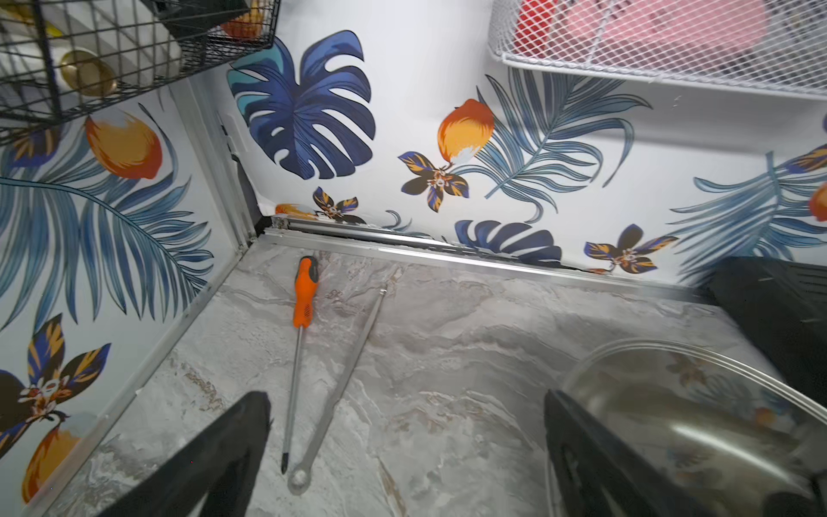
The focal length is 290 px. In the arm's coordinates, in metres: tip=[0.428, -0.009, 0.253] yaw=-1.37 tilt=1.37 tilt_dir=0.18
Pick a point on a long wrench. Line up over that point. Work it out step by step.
Long wrench: at (340, 385)
Where the gripper would land: below the picture
Gap right in the picture ≈ -0.057 m
Gap up in the picture ≈ 0.122 m
Picture right, in the arm's axes = (cos(yaw), sin(yaw)) = (cos(-1.37), sin(-1.37)) = (0.199, -0.980)
Picture up, in the arm's axes = (-sin(yaw), cos(yaw)) = (0.980, 0.199)
Move = gap right * picture right + gap up * picture up = -0.057 * (0.199, -0.980) + 0.122 * (0.980, 0.199) = (0.108, 0.080) m
Goal = tip + move = (0.428, -0.009) + (0.108, 0.080) = (0.536, 0.071) m
Distance to move = sqrt(0.108^2 + 0.080^2) = 0.134 m
Lined up before moving (within 0.02 m)? 0.134 >= 0.02, so no
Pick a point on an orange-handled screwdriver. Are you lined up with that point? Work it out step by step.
Orange-handled screwdriver: at (304, 295)
Where the gripper would land: below the picture
Gap right in the picture ≈ -0.123 m
Gap up in the picture ≈ 0.229 m
Picture right, in the arm's axes = (cos(yaw), sin(yaw)) = (cos(-1.37), sin(-1.37)) = (0.199, -0.980)
Picture up, in the arm's axes = (-sin(yaw), cos(yaw)) = (0.980, 0.199)
Move = gap right * picture right + gap up * picture up = -0.123 * (0.199, -0.980) + 0.229 * (0.980, 0.199) = (0.200, 0.166) m
Goal = tip + move = (0.428, -0.009) + (0.200, 0.166) = (0.628, 0.157) m
Distance to move = sqrt(0.200^2 + 0.166^2) = 0.260 m
Lined up (within 0.02 m)? 0.260 >= 0.02, so no
